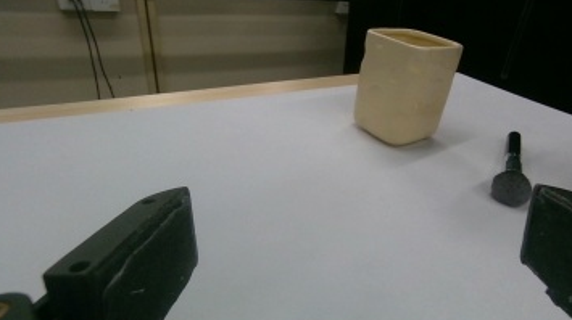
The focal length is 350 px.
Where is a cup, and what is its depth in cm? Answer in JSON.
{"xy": [410, 61], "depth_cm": 33.2}
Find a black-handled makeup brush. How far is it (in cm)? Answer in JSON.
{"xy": [509, 188], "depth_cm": 30.9}
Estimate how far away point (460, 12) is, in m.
1.071
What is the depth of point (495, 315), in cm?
21.1
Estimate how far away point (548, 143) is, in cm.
44.6
